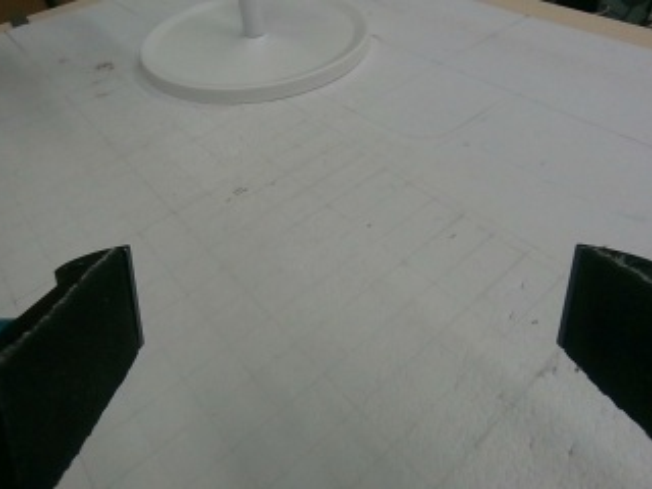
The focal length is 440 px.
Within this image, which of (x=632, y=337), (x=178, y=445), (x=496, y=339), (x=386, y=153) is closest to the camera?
(x=632, y=337)

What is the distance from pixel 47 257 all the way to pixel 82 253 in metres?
0.020

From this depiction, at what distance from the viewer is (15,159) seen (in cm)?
30.3

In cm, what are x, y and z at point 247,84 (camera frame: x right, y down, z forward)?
(-6.1, -12.3, 33.7)

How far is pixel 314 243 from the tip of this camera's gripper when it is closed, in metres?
0.126

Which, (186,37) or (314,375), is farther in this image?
(186,37)

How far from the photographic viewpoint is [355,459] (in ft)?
0.540

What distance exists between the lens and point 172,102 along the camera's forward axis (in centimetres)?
34.5

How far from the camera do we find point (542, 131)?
0.971ft

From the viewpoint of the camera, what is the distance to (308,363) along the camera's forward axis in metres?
0.192

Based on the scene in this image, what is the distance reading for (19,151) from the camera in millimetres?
309

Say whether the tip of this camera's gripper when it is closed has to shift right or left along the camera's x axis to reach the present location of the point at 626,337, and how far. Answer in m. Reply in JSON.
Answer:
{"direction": "right", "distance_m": 0.049}

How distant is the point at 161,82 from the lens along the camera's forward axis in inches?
13.87

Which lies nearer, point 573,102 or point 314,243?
point 314,243

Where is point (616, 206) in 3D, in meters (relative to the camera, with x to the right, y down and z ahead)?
(0.157, -0.020, 0.248)

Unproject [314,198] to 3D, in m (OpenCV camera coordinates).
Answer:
(-0.007, -0.027, 0.262)

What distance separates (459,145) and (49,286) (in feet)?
0.839

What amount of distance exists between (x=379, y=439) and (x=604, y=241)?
0.155 m

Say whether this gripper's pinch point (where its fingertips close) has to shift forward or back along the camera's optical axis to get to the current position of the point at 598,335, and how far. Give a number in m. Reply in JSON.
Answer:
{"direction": "back", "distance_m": 0.029}

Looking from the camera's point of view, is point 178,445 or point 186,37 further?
point 186,37

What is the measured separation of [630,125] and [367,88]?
0.177m

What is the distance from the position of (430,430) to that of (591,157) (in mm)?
202

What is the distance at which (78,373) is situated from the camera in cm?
6.8

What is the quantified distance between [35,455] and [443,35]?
429 millimetres

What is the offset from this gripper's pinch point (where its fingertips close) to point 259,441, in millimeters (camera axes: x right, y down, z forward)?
(-28, 68, 57)

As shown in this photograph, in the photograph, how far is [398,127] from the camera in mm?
308

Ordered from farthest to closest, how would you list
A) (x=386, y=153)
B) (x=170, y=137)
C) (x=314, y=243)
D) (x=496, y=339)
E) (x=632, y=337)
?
(x=170, y=137) > (x=386, y=153) > (x=314, y=243) > (x=496, y=339) > (x=632, y=337)
